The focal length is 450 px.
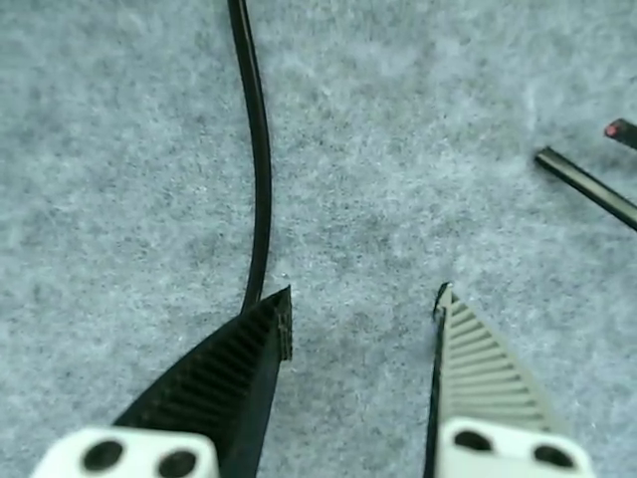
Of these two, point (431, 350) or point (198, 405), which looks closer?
point (198, 405)

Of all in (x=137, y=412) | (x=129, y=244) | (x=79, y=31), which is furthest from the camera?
(x=129, y=244)

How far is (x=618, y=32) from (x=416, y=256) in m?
0.077

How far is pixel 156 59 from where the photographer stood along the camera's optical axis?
114 mm

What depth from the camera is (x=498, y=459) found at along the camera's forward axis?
2.79 inches

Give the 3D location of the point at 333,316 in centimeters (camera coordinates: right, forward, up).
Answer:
(0.5, 14.1, -2.4)

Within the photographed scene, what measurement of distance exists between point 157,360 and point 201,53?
0.312ft

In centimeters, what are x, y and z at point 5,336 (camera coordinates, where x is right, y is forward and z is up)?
(-9.9, 14.3, -3.1)

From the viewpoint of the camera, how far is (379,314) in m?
0.141

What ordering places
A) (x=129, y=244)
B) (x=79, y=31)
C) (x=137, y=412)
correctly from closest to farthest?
(x=137, y=412) < (x=79, y=31) < (x=129, y=244)

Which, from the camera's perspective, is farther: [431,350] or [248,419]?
[431,350]

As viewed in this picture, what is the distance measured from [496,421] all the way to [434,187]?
0.066 metres

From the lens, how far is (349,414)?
6.13 inches

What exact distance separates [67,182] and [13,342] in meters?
0.059

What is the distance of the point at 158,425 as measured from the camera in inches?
3.17

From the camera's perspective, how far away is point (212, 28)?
0.366ft

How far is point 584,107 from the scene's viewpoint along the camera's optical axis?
0.119 meters

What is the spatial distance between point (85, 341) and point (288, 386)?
0.067 m

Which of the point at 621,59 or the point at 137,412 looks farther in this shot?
the point at 621,59

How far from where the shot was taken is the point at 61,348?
0.473 feet

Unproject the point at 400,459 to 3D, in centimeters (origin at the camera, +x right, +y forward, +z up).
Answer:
(3.0, 16.3, -7.9)

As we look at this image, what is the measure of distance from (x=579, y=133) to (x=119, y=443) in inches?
5.08

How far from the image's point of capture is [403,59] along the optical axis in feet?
0.376
